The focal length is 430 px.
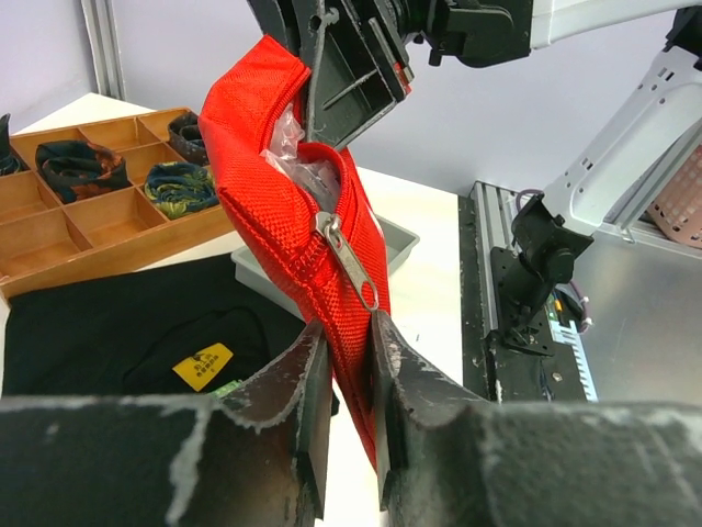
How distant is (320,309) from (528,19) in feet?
0.975

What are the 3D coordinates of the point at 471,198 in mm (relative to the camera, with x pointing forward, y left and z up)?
(829, -219, 125)

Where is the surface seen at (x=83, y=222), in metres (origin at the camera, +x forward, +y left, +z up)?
(0.510, 0.329, 0.049)

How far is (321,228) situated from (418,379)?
5.9 centimetres

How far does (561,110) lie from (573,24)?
1.513ft

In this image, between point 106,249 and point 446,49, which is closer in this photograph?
point 446,49

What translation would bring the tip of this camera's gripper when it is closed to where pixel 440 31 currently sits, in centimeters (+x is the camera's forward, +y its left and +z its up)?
(16.3, -6.3, 18.9)

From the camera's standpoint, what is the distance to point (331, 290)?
127 mm

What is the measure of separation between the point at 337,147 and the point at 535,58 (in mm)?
610

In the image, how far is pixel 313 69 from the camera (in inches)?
8.93

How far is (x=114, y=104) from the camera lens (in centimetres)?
76.4

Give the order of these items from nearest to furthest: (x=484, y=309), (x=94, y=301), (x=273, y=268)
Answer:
(x=273, y=268) → (x=94, y=301) → (x=484, y=309)

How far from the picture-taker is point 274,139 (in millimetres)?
184

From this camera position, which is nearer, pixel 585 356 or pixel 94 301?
pixel 94 301

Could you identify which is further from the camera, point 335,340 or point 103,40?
point 103,40

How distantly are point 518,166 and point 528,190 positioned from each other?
5.5cm

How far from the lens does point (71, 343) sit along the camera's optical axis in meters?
0.389

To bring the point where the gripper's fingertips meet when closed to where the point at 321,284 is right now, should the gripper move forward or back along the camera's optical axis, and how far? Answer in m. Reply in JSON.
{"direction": "back", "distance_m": 0.023}

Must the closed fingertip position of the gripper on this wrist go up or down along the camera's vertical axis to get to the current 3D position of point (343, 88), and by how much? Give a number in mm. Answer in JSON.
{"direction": "up", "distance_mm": 122}

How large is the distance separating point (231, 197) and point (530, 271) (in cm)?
51.0

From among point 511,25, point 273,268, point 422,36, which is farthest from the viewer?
point 422,36

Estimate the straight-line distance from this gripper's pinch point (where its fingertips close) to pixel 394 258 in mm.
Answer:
412

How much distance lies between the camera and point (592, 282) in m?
0.682

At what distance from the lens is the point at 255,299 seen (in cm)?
45.9

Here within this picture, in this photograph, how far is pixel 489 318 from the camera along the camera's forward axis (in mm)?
571

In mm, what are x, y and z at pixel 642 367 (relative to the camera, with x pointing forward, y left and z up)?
(565, -379, -139)

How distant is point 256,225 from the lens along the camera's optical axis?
0.394ft
